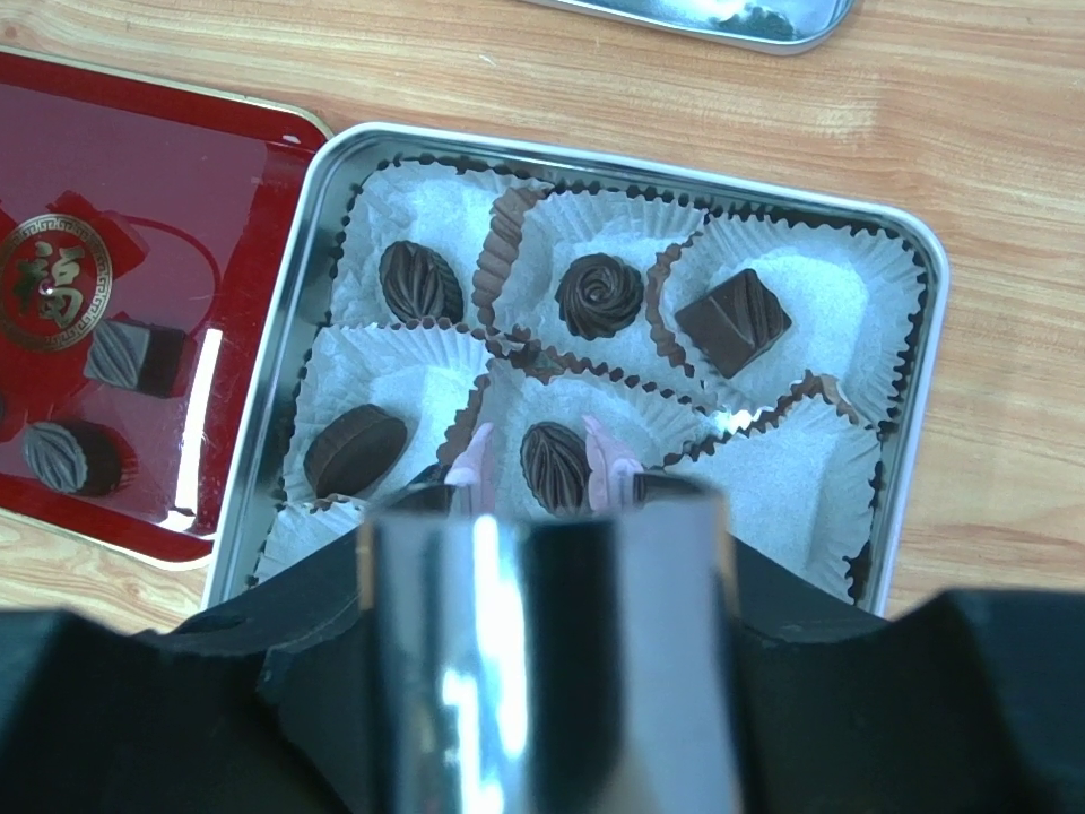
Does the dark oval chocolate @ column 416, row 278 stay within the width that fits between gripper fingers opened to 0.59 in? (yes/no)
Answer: no
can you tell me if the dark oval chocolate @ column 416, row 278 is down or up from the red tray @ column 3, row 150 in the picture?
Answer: down
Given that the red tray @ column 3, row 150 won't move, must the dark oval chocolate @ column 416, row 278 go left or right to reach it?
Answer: left
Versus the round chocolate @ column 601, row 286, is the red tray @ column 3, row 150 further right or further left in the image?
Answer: left
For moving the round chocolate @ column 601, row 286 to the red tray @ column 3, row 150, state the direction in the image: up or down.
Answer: up
